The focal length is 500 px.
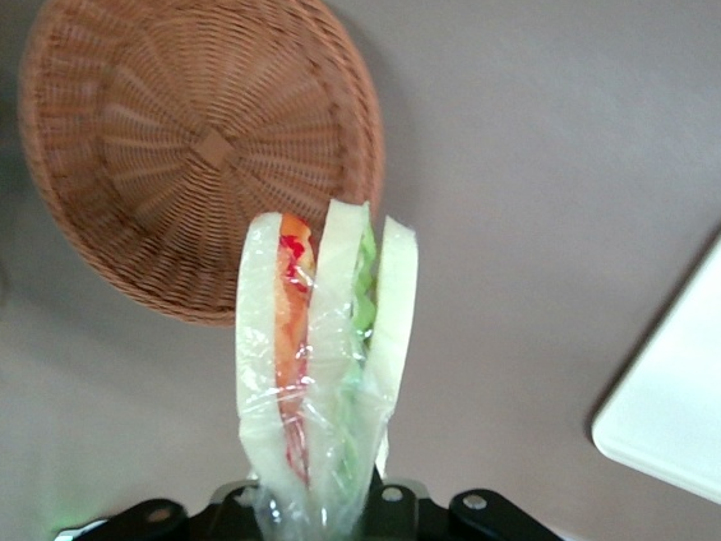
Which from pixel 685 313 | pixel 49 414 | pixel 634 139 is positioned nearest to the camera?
pixel 634 139

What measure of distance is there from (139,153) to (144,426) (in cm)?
30.2

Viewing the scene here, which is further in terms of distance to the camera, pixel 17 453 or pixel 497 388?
pixel 17 453

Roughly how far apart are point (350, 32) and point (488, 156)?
150 millimetres

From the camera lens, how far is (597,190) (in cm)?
41.0

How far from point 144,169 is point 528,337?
0.382m

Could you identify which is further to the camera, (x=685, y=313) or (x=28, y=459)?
(x=28, y=459)

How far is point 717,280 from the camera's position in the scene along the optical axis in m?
0.413

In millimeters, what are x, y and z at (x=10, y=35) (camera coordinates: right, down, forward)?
(-301, -203, 448)

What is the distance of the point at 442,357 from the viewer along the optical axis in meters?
0.477

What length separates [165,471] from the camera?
57.2 cm

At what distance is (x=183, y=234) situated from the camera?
461 millimetres

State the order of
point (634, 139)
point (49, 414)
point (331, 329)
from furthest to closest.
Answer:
point (49, 414) > point (634, 139) > point (331, 329)

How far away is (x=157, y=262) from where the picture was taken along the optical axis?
1.496 ft

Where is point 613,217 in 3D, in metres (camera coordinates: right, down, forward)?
(0.216, -0.045, 0.414)

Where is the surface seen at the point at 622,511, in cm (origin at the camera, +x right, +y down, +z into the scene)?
(27.6, 25.3, 49.8)

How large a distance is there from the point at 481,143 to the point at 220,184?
0.755 ft

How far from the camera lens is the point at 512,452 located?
0.497m

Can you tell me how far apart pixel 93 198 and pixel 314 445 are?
412 mm

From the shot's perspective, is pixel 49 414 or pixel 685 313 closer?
pixel 685 313

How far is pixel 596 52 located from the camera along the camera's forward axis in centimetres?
38.1

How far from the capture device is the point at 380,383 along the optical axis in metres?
0.117

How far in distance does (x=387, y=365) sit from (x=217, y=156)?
0.369 metres
